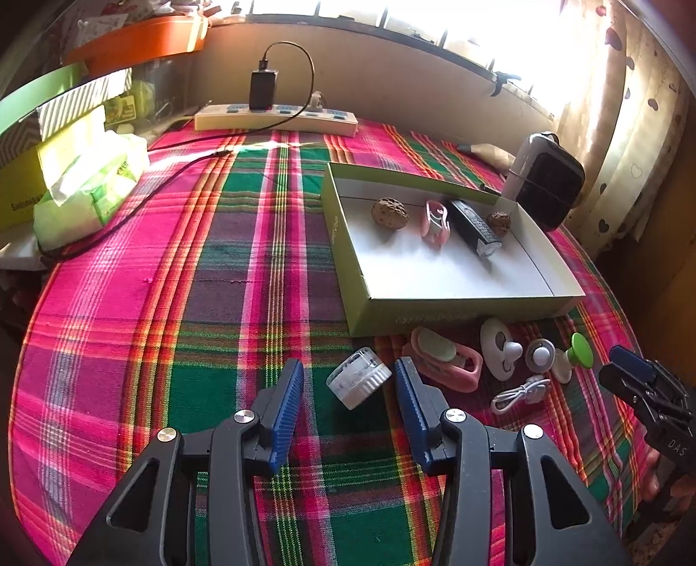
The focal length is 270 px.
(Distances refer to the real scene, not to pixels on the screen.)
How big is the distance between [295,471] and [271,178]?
0.792 ft

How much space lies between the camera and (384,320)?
13.8 cm

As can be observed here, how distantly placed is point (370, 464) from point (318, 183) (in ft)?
0.77

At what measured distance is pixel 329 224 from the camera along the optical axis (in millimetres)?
190

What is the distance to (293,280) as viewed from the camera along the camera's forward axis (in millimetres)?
167

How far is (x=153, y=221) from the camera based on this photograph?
17.2 cm

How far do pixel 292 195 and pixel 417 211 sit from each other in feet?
0.40

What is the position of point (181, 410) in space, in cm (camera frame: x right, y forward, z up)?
(-8.1, 10.4, -5.6)

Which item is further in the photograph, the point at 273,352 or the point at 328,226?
the point at 328,226

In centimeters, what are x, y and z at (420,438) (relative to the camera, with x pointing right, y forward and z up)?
(2.3, 7.3, -4.4)

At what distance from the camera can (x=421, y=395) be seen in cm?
8.9

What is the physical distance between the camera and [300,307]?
155 mm

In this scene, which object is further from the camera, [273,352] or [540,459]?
[273,352]

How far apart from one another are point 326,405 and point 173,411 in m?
0.08

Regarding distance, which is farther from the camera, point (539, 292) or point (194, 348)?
point (539, 292)

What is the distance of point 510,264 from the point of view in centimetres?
23.9

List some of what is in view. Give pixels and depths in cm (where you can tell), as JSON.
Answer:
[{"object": "green box", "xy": [435, 311], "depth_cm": 14.1}, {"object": "pink clip", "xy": [444, 359], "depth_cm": 12.8}, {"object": "small clear jar", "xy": [359, 378]}, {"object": "tissue pack", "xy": [92, 187]}, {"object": "power strip", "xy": [276, 118], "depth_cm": 31.9}]

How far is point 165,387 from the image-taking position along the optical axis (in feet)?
0.35
